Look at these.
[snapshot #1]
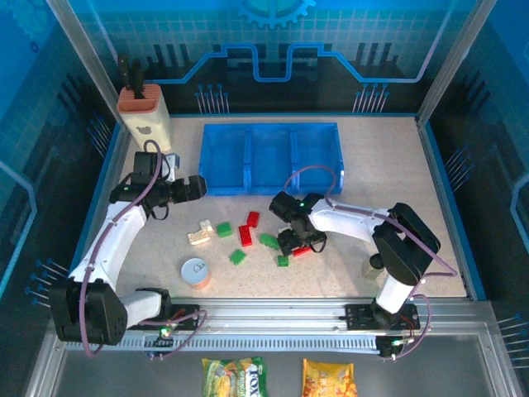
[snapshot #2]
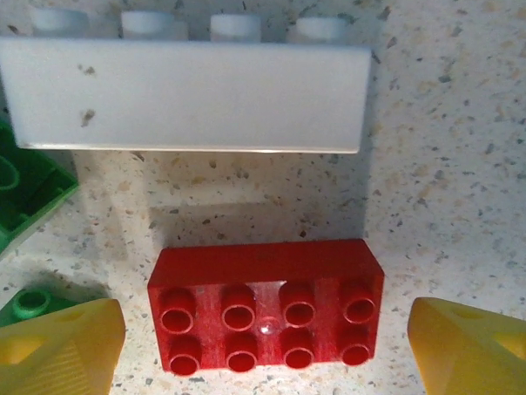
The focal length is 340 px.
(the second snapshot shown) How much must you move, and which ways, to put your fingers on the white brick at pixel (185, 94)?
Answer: Travel 14mm to the left, 61mm up and 7mm back.
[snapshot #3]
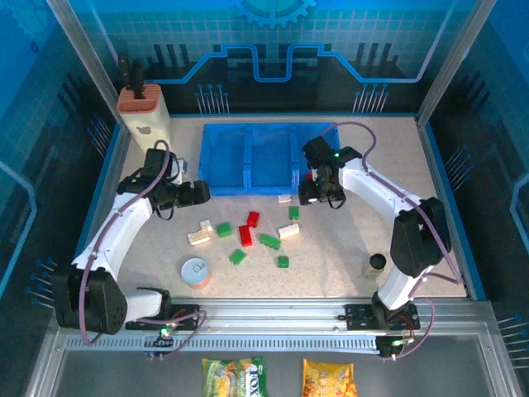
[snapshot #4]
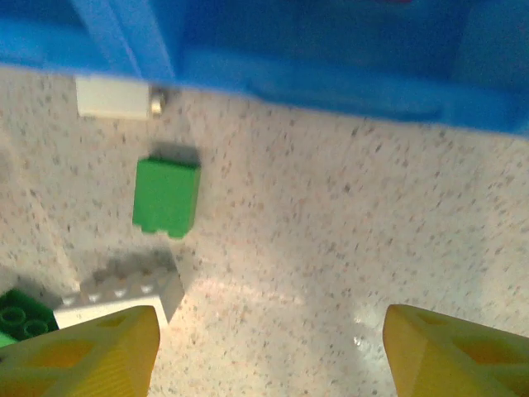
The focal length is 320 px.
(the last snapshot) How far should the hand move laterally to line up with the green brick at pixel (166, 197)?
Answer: My estimate is 56mm to the left.
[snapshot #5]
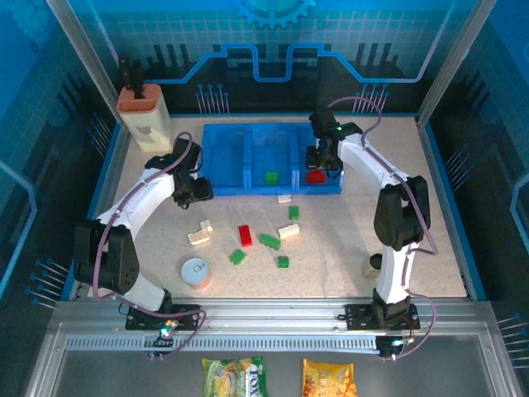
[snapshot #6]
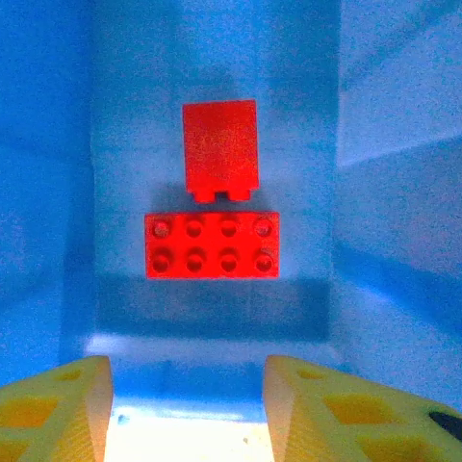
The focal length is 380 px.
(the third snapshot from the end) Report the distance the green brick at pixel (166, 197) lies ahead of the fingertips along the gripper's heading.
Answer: Something like 91mm.
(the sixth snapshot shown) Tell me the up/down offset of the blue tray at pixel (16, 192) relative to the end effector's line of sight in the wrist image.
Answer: Around 30mm up, I think.
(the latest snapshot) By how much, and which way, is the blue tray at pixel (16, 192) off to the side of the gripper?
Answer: Looks like 56mm to the left.
